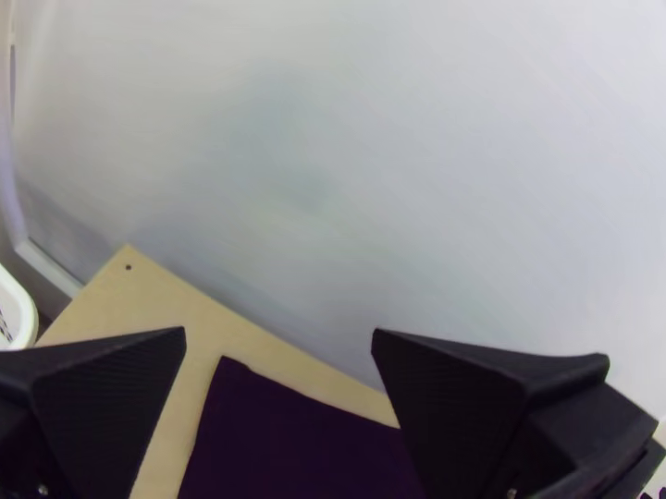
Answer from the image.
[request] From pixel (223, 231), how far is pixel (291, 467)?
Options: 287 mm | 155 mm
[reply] 287 mm
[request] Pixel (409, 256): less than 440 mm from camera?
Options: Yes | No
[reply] Yes
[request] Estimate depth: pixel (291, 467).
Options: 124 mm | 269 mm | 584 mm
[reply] 269 mm
